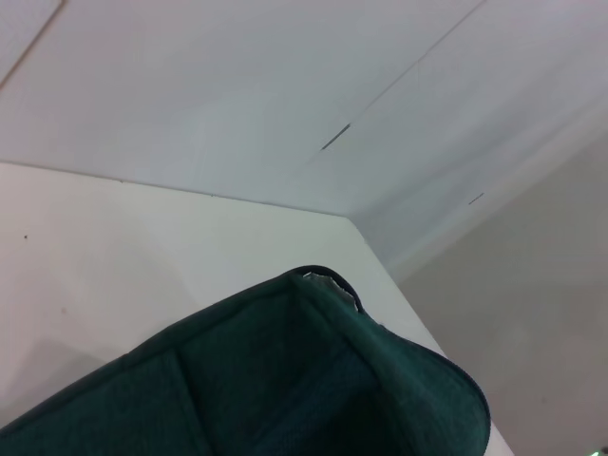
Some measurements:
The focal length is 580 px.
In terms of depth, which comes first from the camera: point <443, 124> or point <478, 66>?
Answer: The nearer one is point <478, 66>.
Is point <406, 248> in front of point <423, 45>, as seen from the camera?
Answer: no
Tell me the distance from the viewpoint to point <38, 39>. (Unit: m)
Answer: It's roughly 0.349 m from the lens.
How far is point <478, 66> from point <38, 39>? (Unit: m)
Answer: That's roughly 0.502 m.
